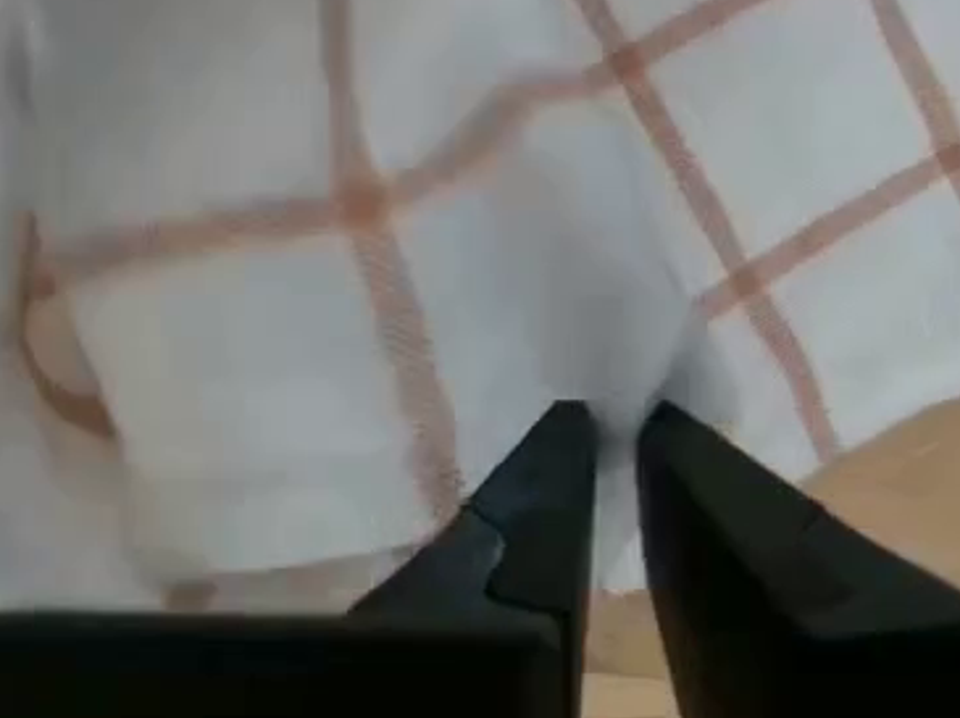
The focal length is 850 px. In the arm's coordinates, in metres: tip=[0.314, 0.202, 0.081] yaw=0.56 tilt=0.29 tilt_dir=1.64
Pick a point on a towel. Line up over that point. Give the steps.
Towel: pixel (485, 174)
Spot straight below the gripper: (539, 358)
Offset right in the picture ≈ -0.012 m
Offset up in the picture ≈ 0.038 m
Picture right, in the arm's axes = (cos(yaw), sin(yaw)) = (cos(0.56), sin(0.56)) = (0.847, 0.531)
Picture up, in the arm's axes = (-sin(yaw), cos(yaw)) = (-0.531, 0.847)
Move = offset right × picture right + offset up × picture up = -0.012 × (0.847, 0.531) + 0.038 × (-0.531, 0.847) = (-0.030, 0.026) m
Target = tip + move = (0.314, 0.202) + (-0.030, 0.026) = (0.284, 0.228) m
Distance to move = √((-0.030)² + 0.026²) = 0.040 m
Lined up already (within 0.02 m)? 0.040 ≥ 0.02, so no
